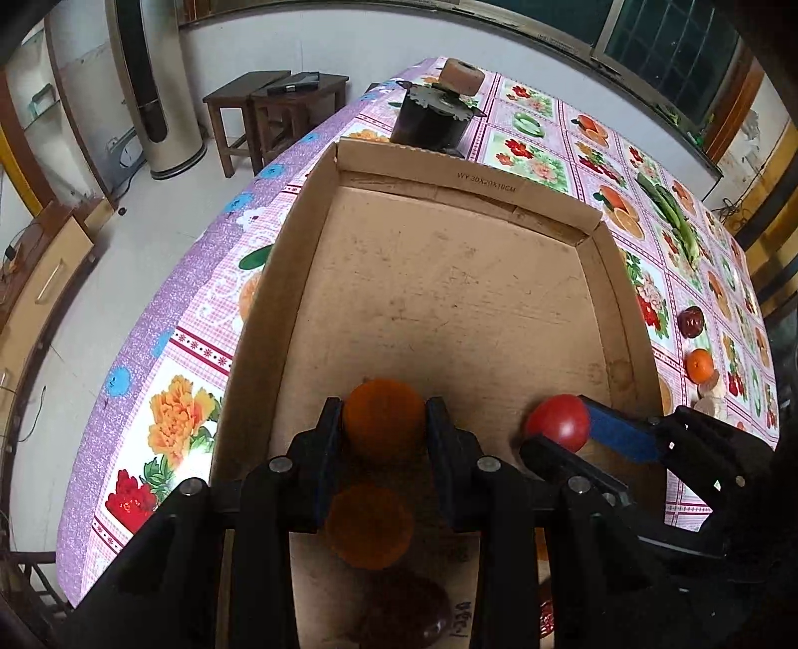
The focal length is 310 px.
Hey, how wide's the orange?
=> 0.029 m
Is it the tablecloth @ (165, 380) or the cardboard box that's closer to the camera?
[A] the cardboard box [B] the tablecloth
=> B
